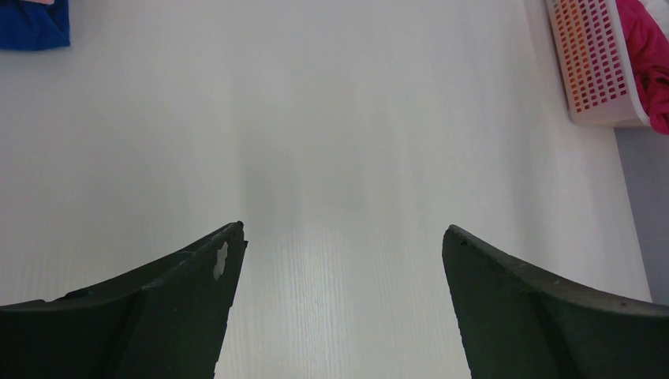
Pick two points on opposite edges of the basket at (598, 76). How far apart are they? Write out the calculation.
True size ≈ 10.3 cm
Edge pixels: (562, 70), (628, 56)
Size in pixels = sqrt((628 - 562)^2 + (70 - 56)^2) = 67 px
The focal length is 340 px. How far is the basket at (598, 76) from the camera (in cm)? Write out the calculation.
Depth = focal length * true size / size in pixels = 340 * 10.3 / 67 = 52.3 cm
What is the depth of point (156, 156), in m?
0.281
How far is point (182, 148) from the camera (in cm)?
29.1
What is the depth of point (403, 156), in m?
0.400
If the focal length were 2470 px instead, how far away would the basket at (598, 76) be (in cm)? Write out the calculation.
Depth = focal length * true size / size in pixels = 2470 * 10.3 / 67 = 379.7 cm
